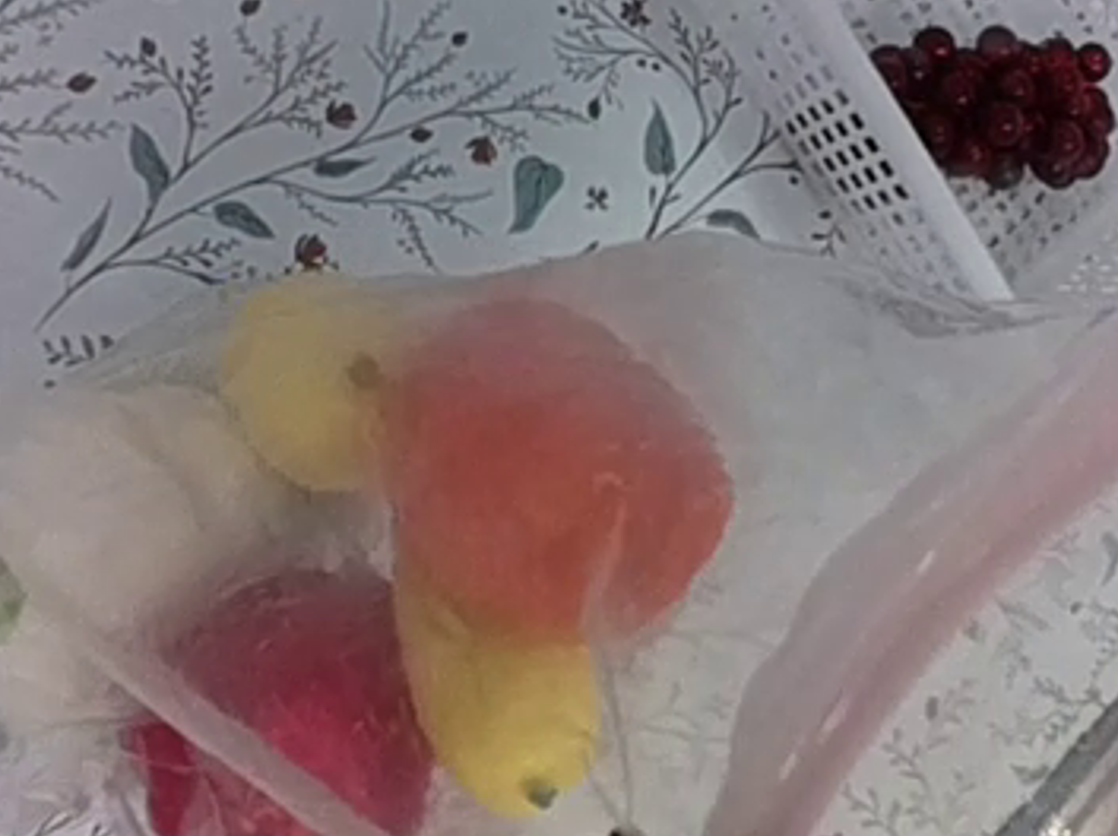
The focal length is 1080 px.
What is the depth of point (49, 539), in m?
0.234
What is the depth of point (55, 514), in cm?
23.4
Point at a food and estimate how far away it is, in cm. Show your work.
Pixel: (511, 710)
Edges: (406, 671), (593, 751)
Apparent size = sqrt((593 - 406)**2 + (751 - 671)**2) = 203 px
Physical size ~ 4.7 cm
Distance = focal length * physical size / apparent size = 1080 * 4.7 / 203 = 25.0 cm
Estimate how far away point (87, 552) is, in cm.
24.0
